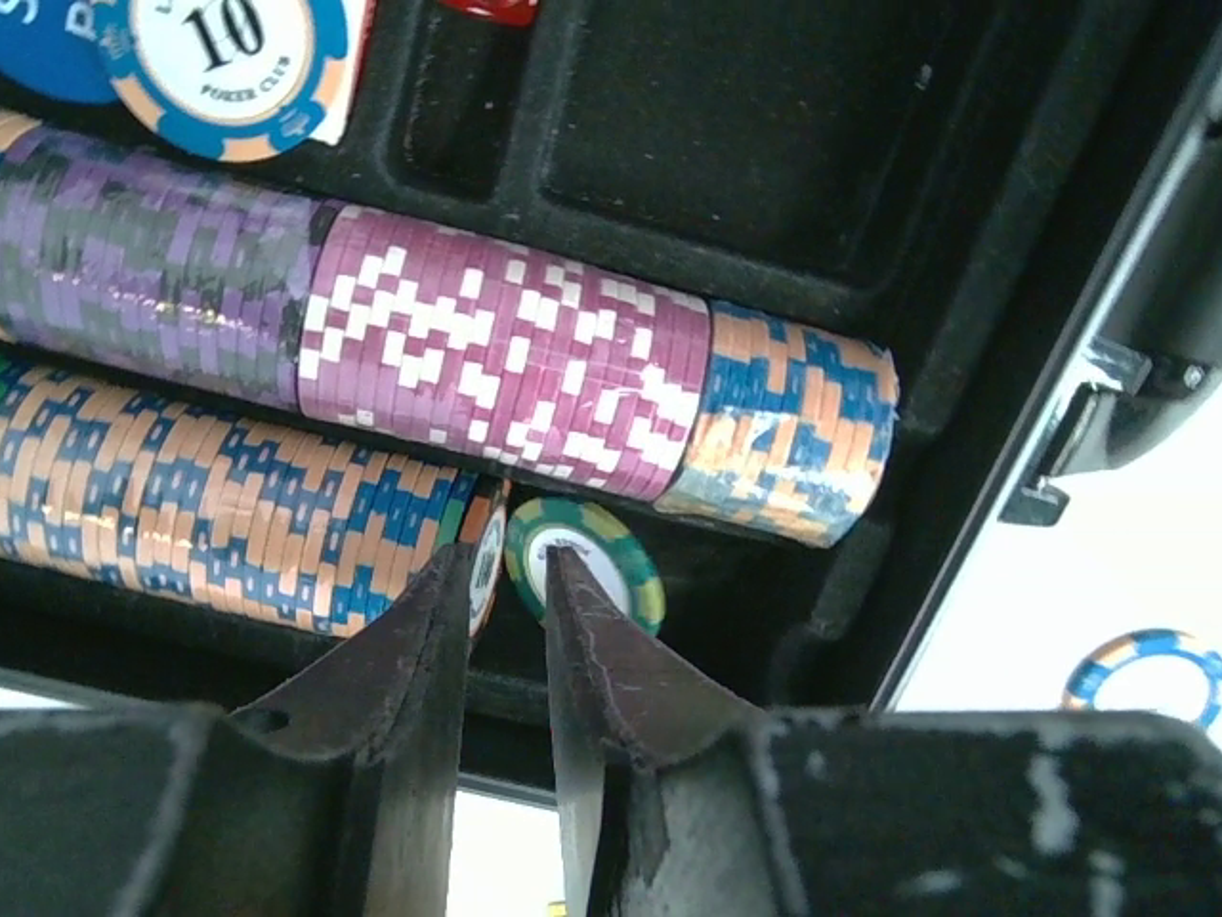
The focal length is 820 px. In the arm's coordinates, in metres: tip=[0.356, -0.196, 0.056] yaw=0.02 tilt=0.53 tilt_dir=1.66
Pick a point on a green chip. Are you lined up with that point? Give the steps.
Green chip: at (556, 524)
Where the gripper would land: (506, 527)
Gap right in the image ≈ 0.009 m
Gap up in the image ≈ 0.001 m
Image right, in the arm's axes = (cos(yaw), sin(yaw)) = (cos(0.02), sin(0.02)) = (1.000, 0.020)
Image up, in the arm's axes = (-sin(yaw), cos(yaw)) = (-0.020, 1.000)
Move = gap right · image right + gap up · image up = 0.009 · (1.000, 0.020) + 0.001 · (-0.020, 1.000) = (0.009, 0.001) m
Goal = tip + move = (0.356, -0.196) + (0.009, 0.001) = (0.365, -0.195) m
Distance to move = √(0.009² + 0.001²) = 0.009 m
Lined up (within 0.02 m)? 0.009 < 0.02, so yes
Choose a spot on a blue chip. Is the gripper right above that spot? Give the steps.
Blue chip: at (27, 37)
Where the gripper would land: (506, 527)
Gap right in the image ≈ -0.078 m
Gap up in the image ≈ 0.089 m
Image right, in the arm's axes = (cos(yaw), sin(yaw)) = (cos(0.02), sin(0.02)) = (1.000, 0.020)
Image up, in the arm's axes = (-sin(yaw), cos(yaw)) = (-0.020, 1.000)
Move = gap right · image right + gap up · image up = -0.078 · (1.000, 0.020) + 0.089 · (-0.020, 1.000) = (-0.080, 0.087) m
Goal = tip + move = (0.356, -0.196) + (-0.080, 0.087) = (0.276, -0.109) m
Distance to move = √((-0.080)² + 0.087²) = 0.118 m
Lined up (within 0.02 m)? 0.118 ≥ 0.02, so no
